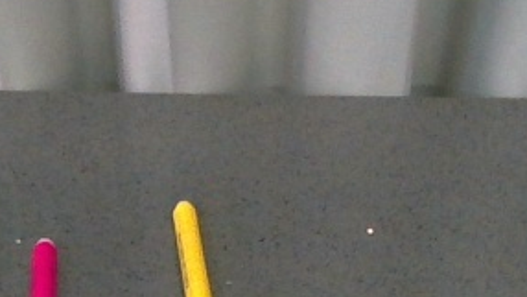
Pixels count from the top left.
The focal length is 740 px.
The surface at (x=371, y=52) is 40 millimetres above the tabletop.
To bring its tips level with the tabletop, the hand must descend 290 millimetres.
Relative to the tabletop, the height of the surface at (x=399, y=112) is 0 millimetres.
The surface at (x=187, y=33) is 59 millimetres above the tabletop.
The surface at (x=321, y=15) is 71 millimetres above the tabletop.
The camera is 358 millimetres above the tabletop.
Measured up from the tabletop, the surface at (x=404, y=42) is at 49 millimetres.
